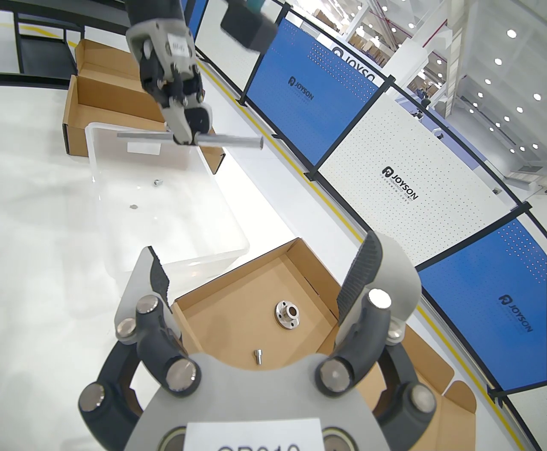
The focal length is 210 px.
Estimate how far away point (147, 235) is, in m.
0.343
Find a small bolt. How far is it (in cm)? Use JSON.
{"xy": [259, 355], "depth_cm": 31.2}
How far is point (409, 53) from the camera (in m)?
2.614
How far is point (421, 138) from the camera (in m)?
1.011
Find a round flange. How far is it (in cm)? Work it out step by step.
Position in the image: (287, 313)
Opposite edges: (275, 315), (299, 315)
Size in pixels = 299 − 275 = 24 px
Real size ≈ 4.5 cm
Depth = focal length × real size / size in pixels = 210 × 4.5 / 24 = 39.4 cm
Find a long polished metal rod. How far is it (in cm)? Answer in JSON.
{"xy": [222, 139], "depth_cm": 26.1}
